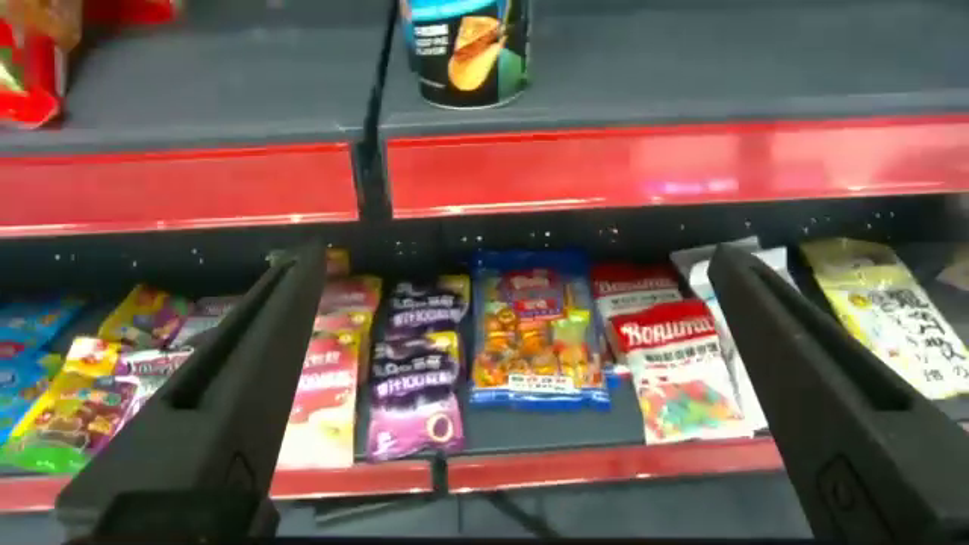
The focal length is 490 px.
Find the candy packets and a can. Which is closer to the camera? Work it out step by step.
Candy packets: at (529, 333), depth ≈ 60.7 cm
Can: at (465, 55), depth ≈ 23.8 cm
Depths: 23.8 < 60.7
Answer: can
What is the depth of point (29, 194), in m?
0.25
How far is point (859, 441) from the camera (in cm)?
7.8
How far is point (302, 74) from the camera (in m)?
0.29
